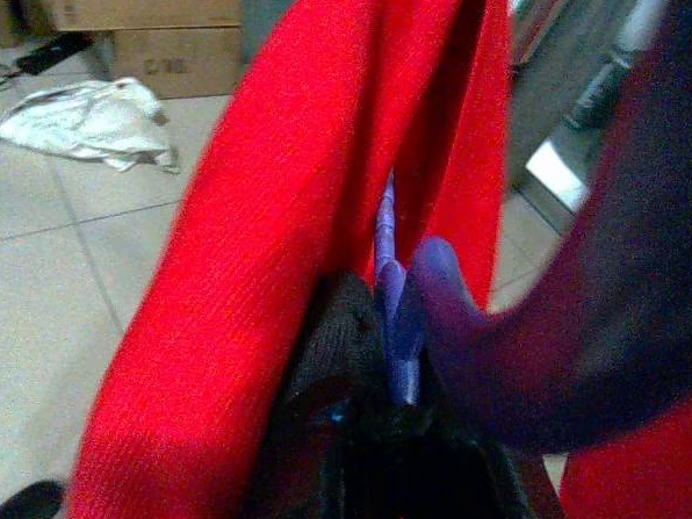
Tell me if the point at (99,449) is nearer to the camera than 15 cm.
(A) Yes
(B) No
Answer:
A
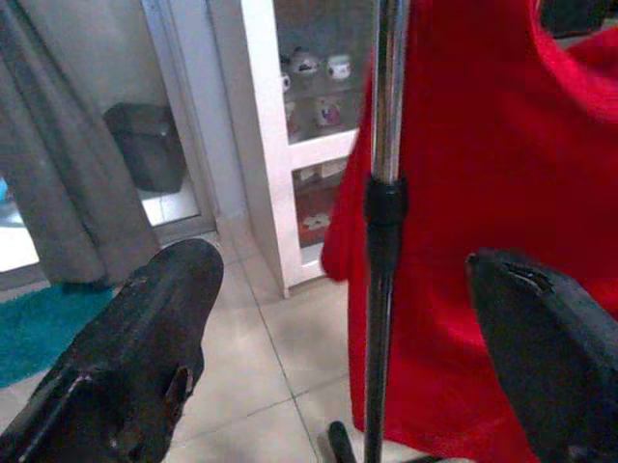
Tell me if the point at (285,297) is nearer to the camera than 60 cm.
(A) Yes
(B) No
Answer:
B
